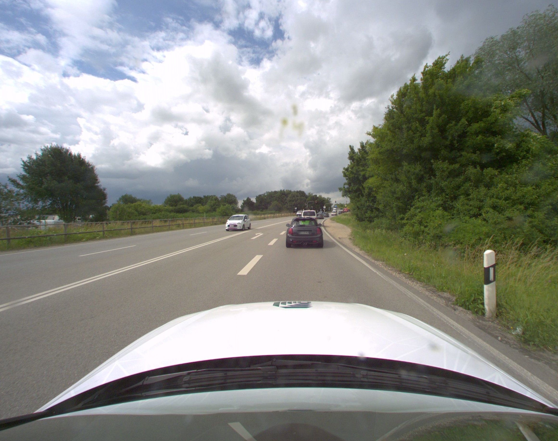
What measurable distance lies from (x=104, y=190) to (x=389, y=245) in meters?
48.2

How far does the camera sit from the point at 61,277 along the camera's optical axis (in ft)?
20.8

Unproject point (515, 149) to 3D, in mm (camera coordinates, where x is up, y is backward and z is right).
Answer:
(2857, -9035, 9686)

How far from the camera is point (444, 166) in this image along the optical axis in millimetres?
9769

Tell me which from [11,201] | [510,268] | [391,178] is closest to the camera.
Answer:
[510,268]

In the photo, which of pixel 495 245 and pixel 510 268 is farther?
pixel 495 245

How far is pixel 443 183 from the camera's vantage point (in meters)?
9.62

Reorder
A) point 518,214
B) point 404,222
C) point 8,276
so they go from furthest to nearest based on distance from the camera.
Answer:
point 404,222
point 518,214
point 8,276

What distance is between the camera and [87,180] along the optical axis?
3857 centimetres

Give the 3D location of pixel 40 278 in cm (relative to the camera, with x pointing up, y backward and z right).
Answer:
(-145, -624, -603)

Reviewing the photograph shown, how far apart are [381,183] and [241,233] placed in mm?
12239

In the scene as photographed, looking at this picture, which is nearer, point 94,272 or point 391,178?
point 94,272

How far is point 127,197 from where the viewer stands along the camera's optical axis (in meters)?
65.6

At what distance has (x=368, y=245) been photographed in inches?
392

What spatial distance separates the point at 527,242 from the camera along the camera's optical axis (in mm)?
6689

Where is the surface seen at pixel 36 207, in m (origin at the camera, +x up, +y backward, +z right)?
(1.91, -35.52, -35.22)

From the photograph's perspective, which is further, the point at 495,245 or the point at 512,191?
the point at 512,191

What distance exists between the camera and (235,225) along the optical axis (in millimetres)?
23022

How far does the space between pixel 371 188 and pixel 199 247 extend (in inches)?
663

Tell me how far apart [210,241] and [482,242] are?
1233 cm

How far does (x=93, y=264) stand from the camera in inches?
312

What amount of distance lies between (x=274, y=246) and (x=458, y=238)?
724cm

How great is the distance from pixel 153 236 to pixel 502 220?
19927 millimetres
